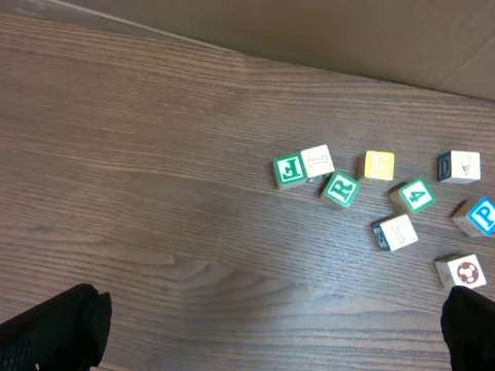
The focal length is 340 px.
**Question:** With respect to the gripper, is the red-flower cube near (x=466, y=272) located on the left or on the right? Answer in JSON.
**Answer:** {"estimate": "right"}

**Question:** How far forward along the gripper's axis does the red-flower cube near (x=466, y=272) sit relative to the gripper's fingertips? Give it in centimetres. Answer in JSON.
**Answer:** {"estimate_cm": 19.1}

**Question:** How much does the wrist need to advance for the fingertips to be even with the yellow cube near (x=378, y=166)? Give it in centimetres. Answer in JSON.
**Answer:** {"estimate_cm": 25.8}

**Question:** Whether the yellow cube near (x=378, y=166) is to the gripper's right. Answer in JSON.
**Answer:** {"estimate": true}

